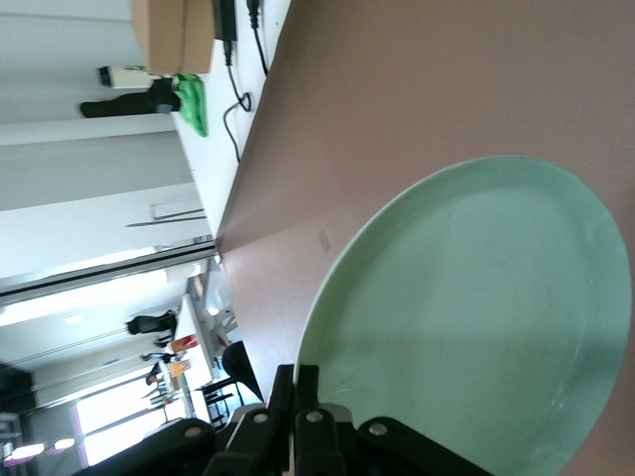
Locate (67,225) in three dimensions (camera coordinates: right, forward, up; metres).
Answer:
(-1.509, 2.277, 0.100)

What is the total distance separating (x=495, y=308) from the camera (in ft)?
0.624

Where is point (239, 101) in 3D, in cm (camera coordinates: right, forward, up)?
(-15.0, 70.9, 26.0)

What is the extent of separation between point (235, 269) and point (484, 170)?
2.999 feet

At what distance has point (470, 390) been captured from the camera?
198mm

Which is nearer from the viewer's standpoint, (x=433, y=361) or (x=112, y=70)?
(x=433, y=361)

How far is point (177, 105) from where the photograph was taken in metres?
1.035

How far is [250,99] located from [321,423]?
0.646 metres

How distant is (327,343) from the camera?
16.3cm

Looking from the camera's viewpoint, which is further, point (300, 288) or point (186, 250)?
point (186, 250)

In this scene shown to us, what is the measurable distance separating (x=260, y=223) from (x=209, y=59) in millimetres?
352

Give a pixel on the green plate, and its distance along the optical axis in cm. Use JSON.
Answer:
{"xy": [476, 317], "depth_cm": 19.0}

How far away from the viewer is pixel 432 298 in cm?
18.1

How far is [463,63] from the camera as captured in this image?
0.300 metres

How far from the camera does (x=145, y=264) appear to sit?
113.8 cm

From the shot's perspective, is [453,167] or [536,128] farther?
[536,128]

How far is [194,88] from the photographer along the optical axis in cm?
88.0

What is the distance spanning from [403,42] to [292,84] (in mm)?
225
